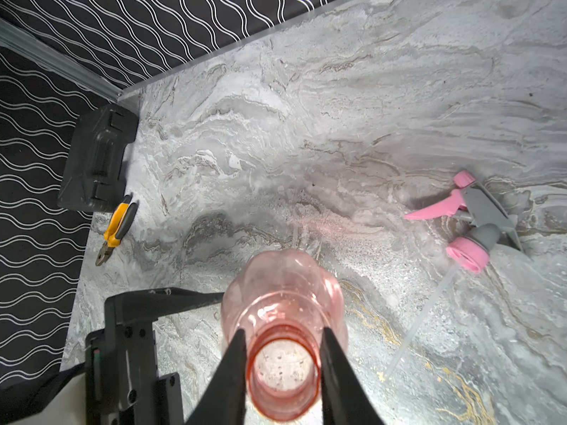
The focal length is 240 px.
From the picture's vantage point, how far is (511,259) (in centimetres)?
21.9

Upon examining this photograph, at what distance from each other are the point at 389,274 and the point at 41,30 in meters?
0.852

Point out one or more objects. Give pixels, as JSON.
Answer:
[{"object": "spray bottle", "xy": [282, 287]}]

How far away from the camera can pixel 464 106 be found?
0.257 meters

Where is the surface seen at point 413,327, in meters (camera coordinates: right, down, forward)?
(0.135, 0.111, 0.248)

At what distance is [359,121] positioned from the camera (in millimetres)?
313

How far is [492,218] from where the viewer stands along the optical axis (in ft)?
0.718

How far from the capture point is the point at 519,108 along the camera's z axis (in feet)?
0.765

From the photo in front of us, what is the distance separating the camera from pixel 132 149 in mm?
587

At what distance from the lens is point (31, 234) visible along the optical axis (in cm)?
58.1

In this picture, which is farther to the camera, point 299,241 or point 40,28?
point 40,28

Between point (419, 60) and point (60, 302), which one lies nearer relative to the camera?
point (419, 60)

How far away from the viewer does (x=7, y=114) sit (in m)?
0.550

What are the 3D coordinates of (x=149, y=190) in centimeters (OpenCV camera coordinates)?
(-29.3, -4.5, 52.4)

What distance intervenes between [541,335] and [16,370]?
3.090 ft

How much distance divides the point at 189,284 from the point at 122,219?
24.7 cm

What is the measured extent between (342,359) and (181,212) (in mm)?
440

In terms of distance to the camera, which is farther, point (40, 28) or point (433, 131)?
point (40, 28)
